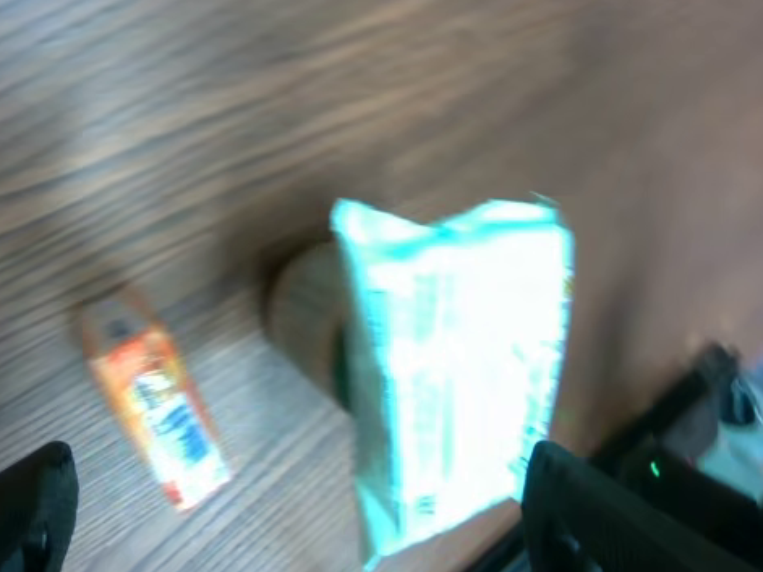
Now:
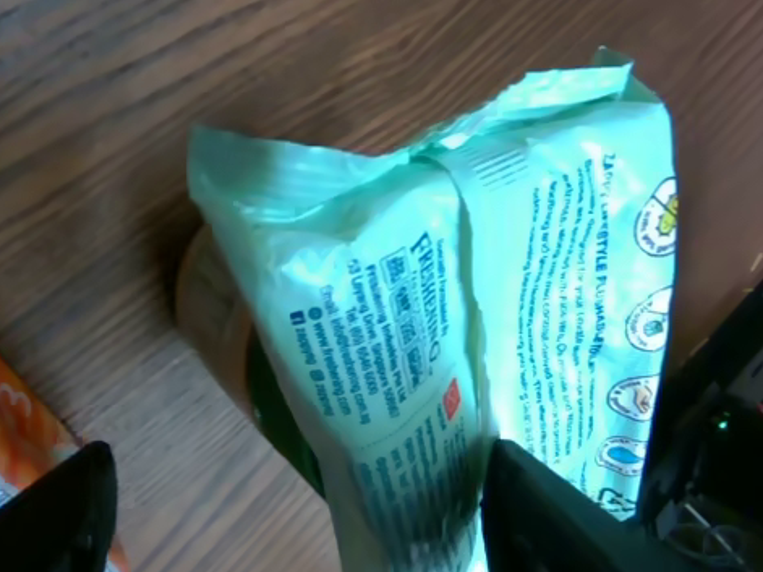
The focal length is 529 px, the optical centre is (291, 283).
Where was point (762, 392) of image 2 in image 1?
[690, 448]
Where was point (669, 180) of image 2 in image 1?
[567, 268]
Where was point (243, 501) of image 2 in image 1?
[284, 465]
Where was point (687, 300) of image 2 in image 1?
[632, 364]
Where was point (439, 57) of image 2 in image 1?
[458, 163]
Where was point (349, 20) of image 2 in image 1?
[402, 135]
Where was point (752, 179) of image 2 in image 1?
[688, 272]
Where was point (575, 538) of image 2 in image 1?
on the gripper
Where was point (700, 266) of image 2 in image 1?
[645, 336]
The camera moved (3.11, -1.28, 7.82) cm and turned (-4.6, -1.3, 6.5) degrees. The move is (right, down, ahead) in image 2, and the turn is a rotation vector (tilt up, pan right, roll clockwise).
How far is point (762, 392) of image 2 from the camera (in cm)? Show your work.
Same point in image 1: (690, 448)
Lens distortion: small
Corrected for the turn = (690, 448) rotated by (4.6, 1.3, -6.5) degrees = (715, 359)
Parallax in x = 715 − 762 = -47 px
Pixels from centre = 715 − 291 = 424 px
Depth = (focal length × move right − pixels from centre × move ahead) / parallax = (529 × 3.11 − 424 × 7.82) / (-47) = (1645.19 − 3315.68) / (-47) = -1670.49 / (-47) = 35.5 cm
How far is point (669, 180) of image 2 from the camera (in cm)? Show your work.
Same point in image 1: (567, 268)
Lens distortion: small
Corrected for the turn = (567, 268) rotated by (4.6, 1.3, -6.5) degrees = (579, 192)
Parallax in x = 579 − 669 = -90 px
Pixels from centre = 579 − 291 = 288 px
Depth = (focal length × move right − pixels from centre × move ahead) / parallax = (529 × 3.11 − 288 × 7.82) / (-90) = (1645.19 − 2252.16) / (-90) = -606.97 / (-90) = 6.7 cm
